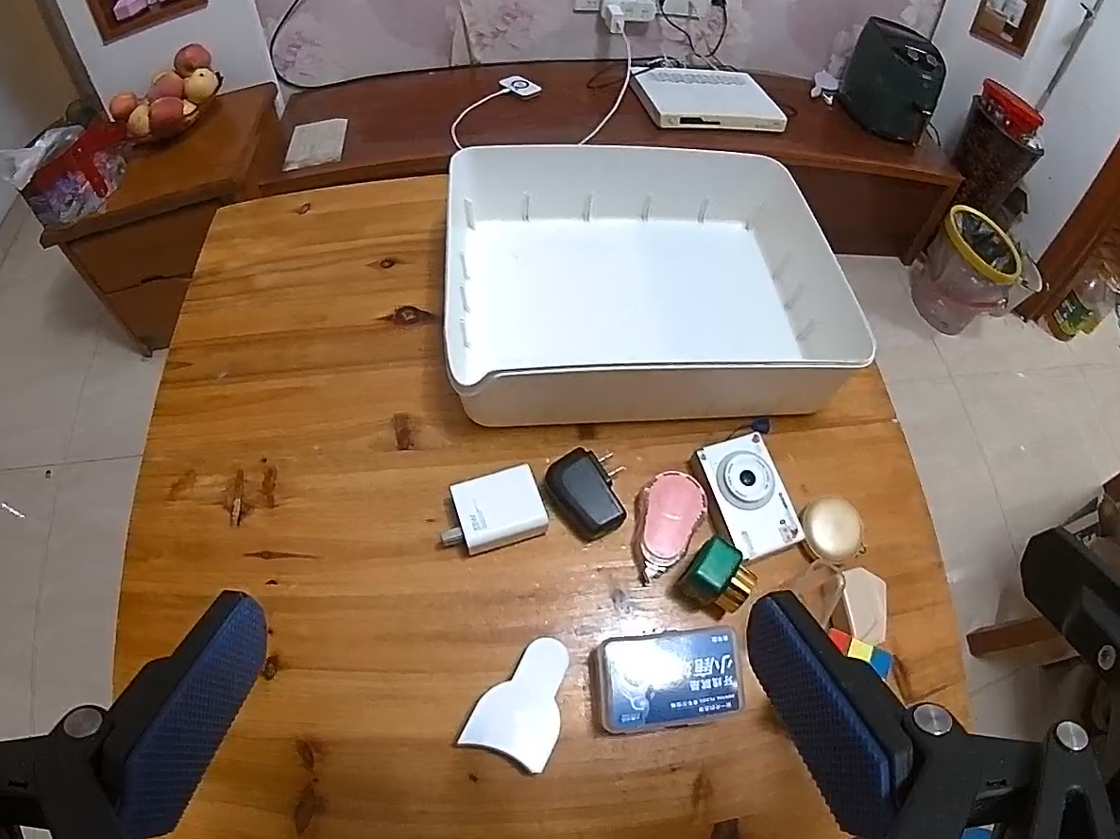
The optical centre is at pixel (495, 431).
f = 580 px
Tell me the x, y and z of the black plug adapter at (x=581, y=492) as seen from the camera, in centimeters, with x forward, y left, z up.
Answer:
37.3, -5.1, -3.9
